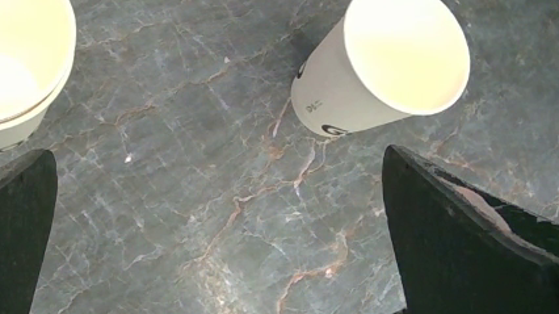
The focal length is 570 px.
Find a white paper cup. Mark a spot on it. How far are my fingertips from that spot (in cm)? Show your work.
Where the fingertips would meet: pixel (216, 162), depth ≈ 14.9 cm
White paper cup: pixel (383, 72), depth ≈ 36.3 cm
Forward = object depth - fingertip depth = 36.3 - 14.9 = 21.4 cm
Right of the fingertips ≈ 10.4 cm
Down from the fingertips ≈ -3.0 cm
Distance = √(forward² + right² + down²) = √(21.4² + 10.4² + (-3.0)²) = 24.0 cm
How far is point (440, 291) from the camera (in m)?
0.11
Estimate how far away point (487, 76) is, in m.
0.50
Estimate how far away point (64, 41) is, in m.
0.27
